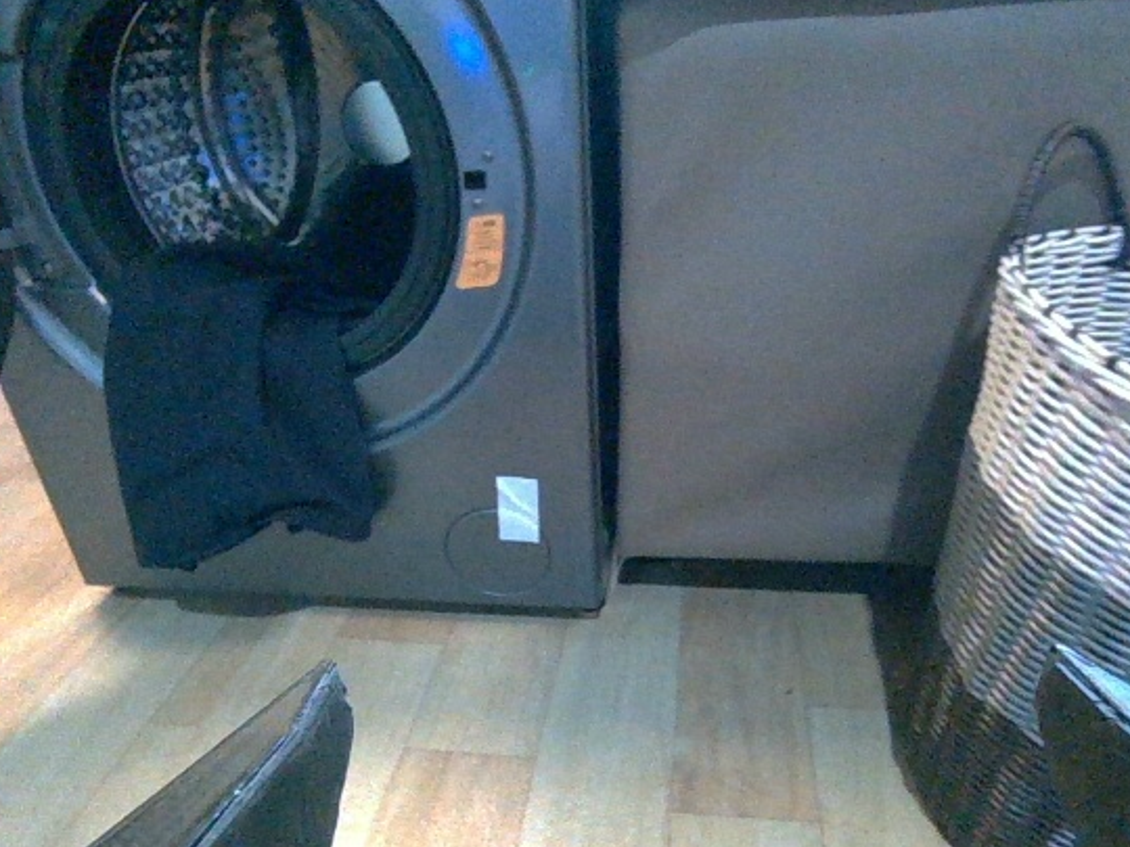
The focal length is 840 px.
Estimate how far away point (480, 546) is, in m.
0.805
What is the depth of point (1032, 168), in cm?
60.3
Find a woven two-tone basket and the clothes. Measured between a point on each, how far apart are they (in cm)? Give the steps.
Woven two-tone basket: pixel (1118, 521), depth ≈ 48.5 cm
Clothes: pixel (229, 417), depth ≈ 75.7 cm
Offset in the image plane ≈ 65.0 cm
Depth offset = 75.7 - 48.5 = 27.2 cm
Total distance = sqrt(offset in the image plane^2 + depth offset^2) = sqrt(65.0^2 + 27.2^2) = 70.5 cm
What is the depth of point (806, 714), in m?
0.819
